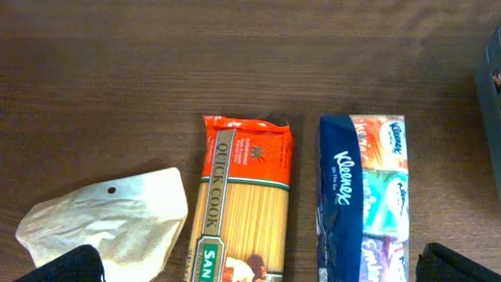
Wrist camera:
**Is the pasta packet at (237, 245) left or right of the robot hand?**
left

**Give me the side offset to the plain white pouch at (121, 215), measured from the fingertips.**
left by 13.6 cm

**How much approach distance remains between the fingertips and the plain white pouch at (121, 215)?**
approximately 16.3 cm

**What's the z-distance of the pasta packet at (237, 245) from the camera?**
approximately 26.4 cm

